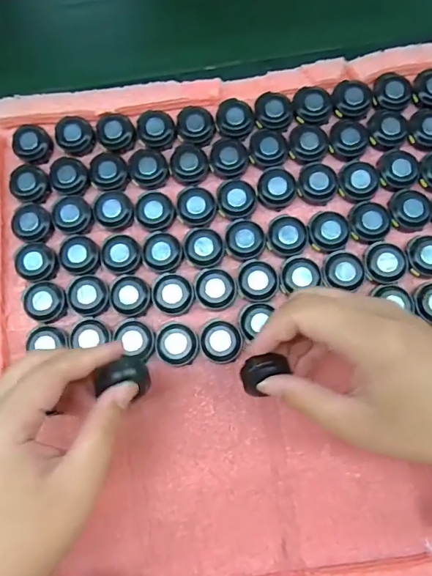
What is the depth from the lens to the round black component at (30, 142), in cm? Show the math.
Opposite edges: (12, 144), (53, 144)
Real size across the line of sight ≈ 3.2 cm
Size in the image = 53 - 12 = 41 px
Focal length ≈ 450 px
Depth = focal length × real size / size in the image = 450 × 3.2 / 41 = 35.1 cm
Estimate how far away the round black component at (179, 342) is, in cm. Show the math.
Opposite edges: (177, 323), (177, 366)
Real size across the line of sight ≈ 3.0 cm
Size in the image = 366 - 323 = 43 px
Depth = focal length × real size / size in the image = 450 × 3.0 / 43 = 31.4 cm
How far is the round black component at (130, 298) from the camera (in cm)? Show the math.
Opposite edges: (129, 275), (129, 317)
Real size across the line of sight ≈ 3.0 cm
Size in the image = 317 - 275 = 42 px
Depth = focal length × real size / size in the image = 450 × 3.0 / 42 = 32.1 cm
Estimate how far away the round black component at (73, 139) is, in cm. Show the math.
Opposite edges: (55, 136), (95, 136)
Real size across the line of sight ≈ 3.1 cm
Size in the image = 95 - 55 = 40 px
Depth = focal length × real size / size in the image = 450 × 3.1 / 40 = 34.9 cm
